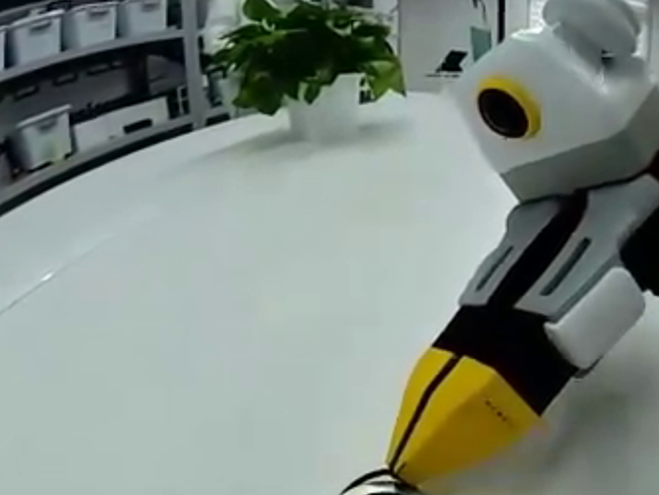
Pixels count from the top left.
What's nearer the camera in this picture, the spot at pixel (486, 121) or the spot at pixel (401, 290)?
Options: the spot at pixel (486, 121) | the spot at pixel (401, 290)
the spot at pixel (486, 121)
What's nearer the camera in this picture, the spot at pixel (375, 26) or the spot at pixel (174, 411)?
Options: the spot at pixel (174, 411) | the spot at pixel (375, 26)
the spot at pixel (174, 411)
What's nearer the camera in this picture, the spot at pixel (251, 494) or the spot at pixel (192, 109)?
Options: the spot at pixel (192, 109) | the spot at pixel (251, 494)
the spot at pixel (251, 494)
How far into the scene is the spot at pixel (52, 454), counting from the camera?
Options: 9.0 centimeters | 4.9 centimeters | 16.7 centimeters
16.7 centimeters
